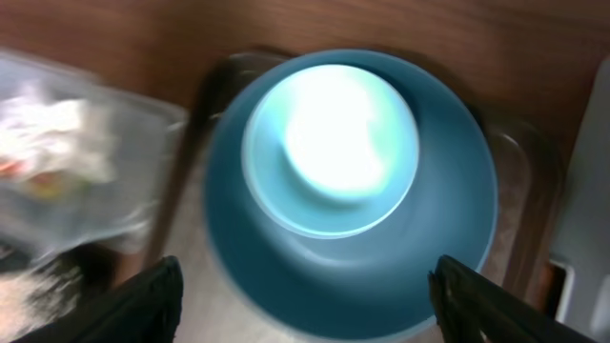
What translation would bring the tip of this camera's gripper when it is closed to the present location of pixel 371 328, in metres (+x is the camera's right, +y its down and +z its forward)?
(0.046, 0.070, 0.109)

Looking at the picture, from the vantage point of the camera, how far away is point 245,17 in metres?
0.298

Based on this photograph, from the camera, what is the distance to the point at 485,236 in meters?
0.196

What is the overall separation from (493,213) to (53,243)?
0.390 m

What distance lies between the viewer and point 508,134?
0.240 meters

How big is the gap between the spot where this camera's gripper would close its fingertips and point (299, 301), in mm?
150

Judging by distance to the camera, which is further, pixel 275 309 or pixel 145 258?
pixel 145 258

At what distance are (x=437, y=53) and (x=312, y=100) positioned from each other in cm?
11.5

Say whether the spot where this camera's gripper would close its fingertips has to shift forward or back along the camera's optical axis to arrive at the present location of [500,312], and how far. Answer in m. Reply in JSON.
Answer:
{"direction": "back", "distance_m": 0.033}

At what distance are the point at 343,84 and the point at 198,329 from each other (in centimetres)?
24.3

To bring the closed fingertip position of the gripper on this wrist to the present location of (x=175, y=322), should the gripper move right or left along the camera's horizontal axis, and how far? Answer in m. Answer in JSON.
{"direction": "left", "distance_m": 0.035}

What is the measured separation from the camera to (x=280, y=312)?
217mm

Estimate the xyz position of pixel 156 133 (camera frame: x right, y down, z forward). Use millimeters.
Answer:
(-139, -35, 295)

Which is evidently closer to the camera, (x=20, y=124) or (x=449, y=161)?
(x=449, y=161)

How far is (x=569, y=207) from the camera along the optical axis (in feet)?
0.722

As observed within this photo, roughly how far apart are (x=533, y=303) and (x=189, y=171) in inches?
11.53

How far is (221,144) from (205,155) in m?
0.052

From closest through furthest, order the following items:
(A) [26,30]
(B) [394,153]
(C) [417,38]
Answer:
(B) [394,153] < (C) [417,38] < (A) [26,30]

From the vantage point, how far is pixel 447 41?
0.847 feet

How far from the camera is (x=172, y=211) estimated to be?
28.7 centimetres

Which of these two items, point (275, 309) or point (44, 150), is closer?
point (275, 309)

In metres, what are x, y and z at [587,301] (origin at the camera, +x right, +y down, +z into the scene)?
(0.177, 0.081, 0.190)

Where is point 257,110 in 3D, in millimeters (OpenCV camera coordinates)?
(-33, -45, 233)

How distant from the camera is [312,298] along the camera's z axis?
0.236 metres

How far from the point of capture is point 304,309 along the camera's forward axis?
0.224m

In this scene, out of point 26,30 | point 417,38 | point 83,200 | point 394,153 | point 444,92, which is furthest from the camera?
point 26,30

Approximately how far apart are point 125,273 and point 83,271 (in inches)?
1.83
